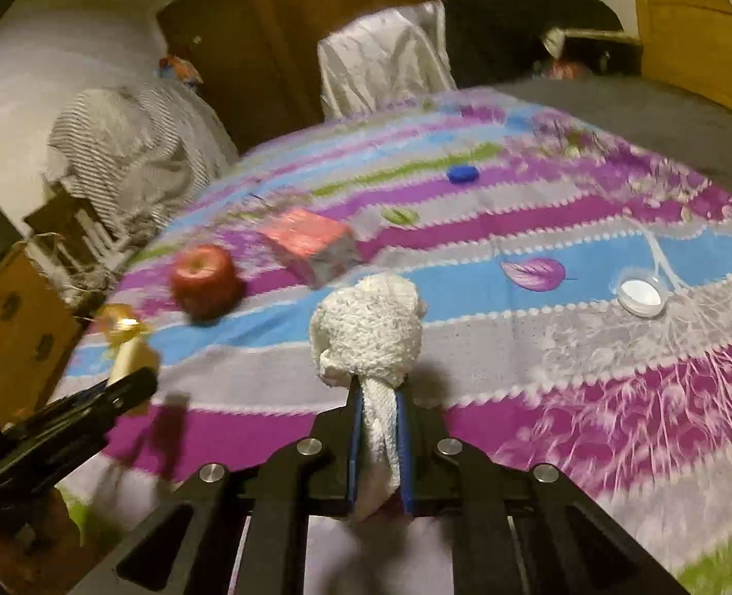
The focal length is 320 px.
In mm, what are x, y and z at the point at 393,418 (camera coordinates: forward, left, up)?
(101, -9, -41)

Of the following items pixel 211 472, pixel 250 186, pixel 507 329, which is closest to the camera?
pixel 211 472

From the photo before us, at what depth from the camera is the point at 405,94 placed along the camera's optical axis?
49.14 inches

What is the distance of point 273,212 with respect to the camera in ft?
1.514

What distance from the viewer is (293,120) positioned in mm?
2241

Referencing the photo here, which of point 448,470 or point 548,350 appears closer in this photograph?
point 448,470

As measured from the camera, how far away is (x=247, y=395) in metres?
0.193

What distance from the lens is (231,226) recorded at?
468 millimetres

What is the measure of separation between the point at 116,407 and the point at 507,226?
1.028ft

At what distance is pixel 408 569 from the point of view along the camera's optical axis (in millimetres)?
87

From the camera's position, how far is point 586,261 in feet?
0.613

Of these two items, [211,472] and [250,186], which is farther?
[250,186]

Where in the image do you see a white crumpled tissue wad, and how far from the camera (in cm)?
(369, 329), 11.3 cm

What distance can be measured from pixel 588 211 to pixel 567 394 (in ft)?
0.622

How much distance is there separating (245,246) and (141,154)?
1.358 m

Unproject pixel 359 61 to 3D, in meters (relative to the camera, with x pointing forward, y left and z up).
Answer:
(1.173, 0.042, 1.094)

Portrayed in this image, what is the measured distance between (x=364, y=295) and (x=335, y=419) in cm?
4.8

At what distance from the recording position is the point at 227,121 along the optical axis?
217.8cm
